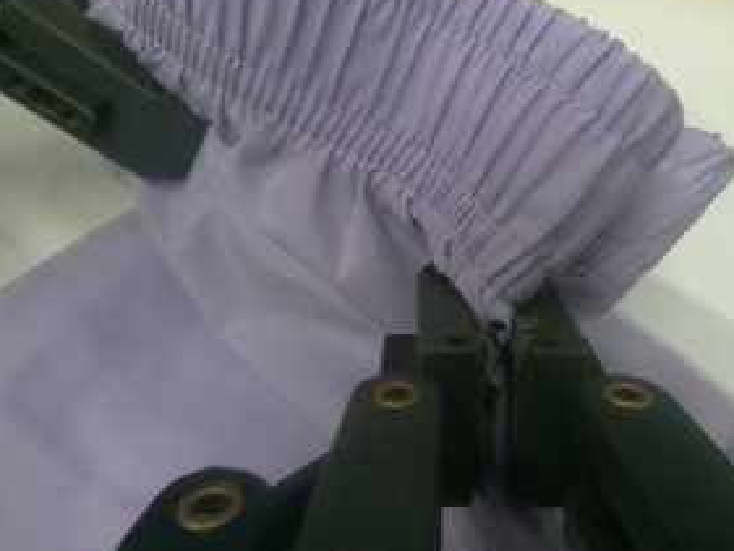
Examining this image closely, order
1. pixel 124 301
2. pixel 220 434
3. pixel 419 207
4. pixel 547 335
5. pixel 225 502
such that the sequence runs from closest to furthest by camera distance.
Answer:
pixel 225 502
pixel 547 335
pixel 419 207
pixel 220 434
pixel 124 301

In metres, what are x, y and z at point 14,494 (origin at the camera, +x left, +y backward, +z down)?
(0.101, -0.174, 0.064)

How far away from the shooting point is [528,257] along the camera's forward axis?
95 millimetres

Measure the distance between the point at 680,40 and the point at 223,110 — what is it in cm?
25.2

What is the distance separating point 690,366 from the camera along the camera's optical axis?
17.7 cm

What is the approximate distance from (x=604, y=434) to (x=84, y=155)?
0.793 feet

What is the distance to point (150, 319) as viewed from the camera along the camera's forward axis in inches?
7.86

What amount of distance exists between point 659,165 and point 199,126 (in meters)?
0.086

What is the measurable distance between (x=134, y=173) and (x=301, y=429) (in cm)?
8.8

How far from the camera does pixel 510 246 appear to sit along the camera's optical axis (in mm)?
95

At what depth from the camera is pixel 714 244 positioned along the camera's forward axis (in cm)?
20.1

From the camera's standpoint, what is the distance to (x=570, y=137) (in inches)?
3.49

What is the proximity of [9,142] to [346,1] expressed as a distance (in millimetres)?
215

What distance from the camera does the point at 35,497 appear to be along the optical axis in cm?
17.3

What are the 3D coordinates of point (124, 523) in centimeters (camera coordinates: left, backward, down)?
(6.8, -16.8, 7.0)

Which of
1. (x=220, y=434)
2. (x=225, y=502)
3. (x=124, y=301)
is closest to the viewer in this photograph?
(x=225, y=502)

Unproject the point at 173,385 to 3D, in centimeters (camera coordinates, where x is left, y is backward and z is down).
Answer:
(6.1, -18.7, 3.5)

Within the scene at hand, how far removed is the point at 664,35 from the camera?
0.266 metres

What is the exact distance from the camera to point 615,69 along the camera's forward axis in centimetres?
8.7

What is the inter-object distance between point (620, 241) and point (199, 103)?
82mm

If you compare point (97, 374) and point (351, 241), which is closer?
point (351, 241)

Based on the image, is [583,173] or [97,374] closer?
[583,173]

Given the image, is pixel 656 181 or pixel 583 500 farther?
pixel 656 181
